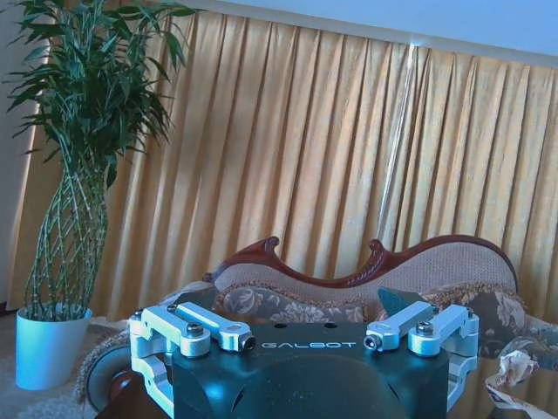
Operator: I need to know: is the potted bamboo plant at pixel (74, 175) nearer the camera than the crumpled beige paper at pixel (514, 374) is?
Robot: no
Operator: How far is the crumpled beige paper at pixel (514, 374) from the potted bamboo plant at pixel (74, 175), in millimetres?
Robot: 1886 millimetres
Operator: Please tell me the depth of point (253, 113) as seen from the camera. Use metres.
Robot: 2.437 metres
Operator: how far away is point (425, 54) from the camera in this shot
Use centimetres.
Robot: 244.1 centimetres
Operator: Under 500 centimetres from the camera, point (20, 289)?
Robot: yes
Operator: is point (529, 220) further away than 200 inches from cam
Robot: no
